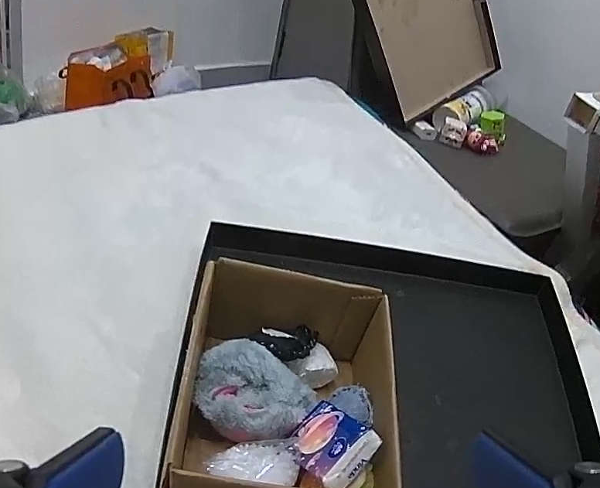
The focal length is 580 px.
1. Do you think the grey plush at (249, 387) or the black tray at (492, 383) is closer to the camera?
The grey plush.
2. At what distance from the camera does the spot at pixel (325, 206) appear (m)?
0.749 metres.
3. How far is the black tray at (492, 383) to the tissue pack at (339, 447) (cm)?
24.7 centimetres.
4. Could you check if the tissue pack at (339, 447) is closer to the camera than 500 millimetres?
Yes.
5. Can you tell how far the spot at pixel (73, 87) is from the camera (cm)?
144.0 centimetres.
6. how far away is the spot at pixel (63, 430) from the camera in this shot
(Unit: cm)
43.3 centimetres.
